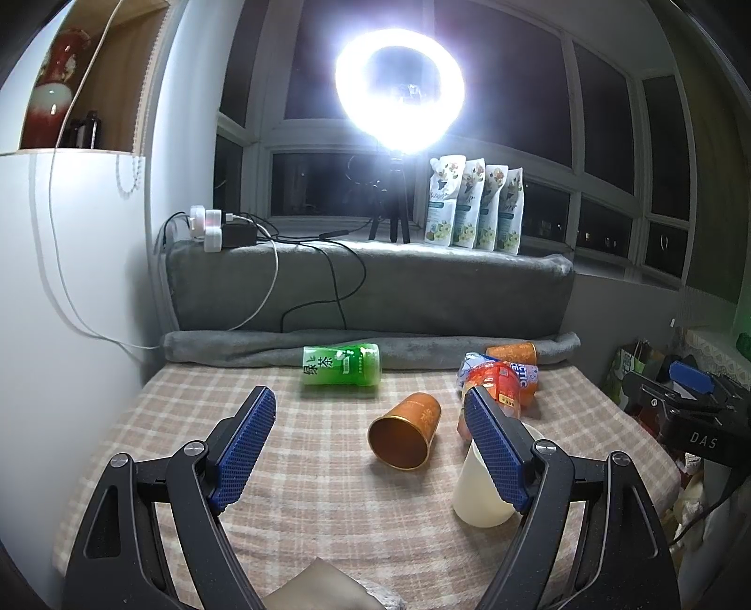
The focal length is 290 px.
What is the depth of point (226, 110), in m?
0.768
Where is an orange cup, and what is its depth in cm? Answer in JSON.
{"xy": [400, 437], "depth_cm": 32.4}
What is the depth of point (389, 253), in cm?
47.5
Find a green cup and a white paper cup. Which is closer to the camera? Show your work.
Green cup: pixel (348, 365), depth ≈ 41.0 cm
White paper cup: pixel (478, 505), depth ≈ 20.1 cm
Comparison: 20.1 < 41.0
Closer to the camera: white paper cup
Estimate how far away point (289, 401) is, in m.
0.389
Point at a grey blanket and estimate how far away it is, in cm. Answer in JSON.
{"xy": [212, 348], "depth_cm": 44.1}
